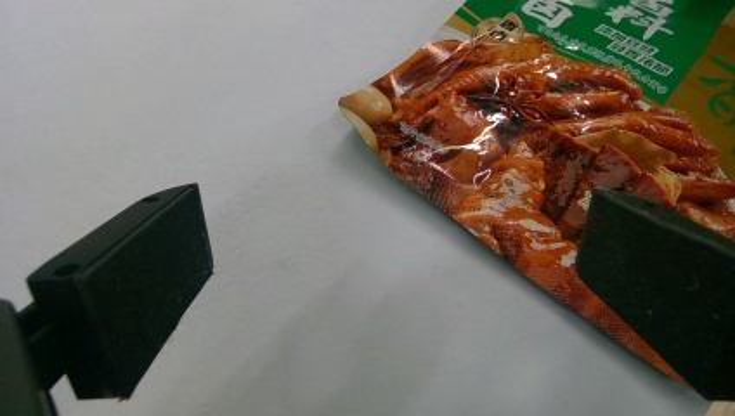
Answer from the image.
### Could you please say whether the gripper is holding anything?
The gripper isn't holding anything, as its fingers are open with nothing gripped between them.

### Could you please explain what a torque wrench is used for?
A torque wrench is used to tighten nuts and bolts to a specific torque.

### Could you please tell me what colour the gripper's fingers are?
The gripper's fingers are black.

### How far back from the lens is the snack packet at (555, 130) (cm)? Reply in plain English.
From the look of it, the snack packet at (555, 130) is 15.2 cm from the camera.

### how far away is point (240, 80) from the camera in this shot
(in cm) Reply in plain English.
From where the picture was taken, point (240, 80) is about 19.8 cm away.

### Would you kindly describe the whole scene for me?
A glossy food packet with Chinese writing and a picture of braised, reddish-brown food lies on a plain, pale surface. It extends out of view on the right. Two gripper fingers reach in from the lower left and lower right.

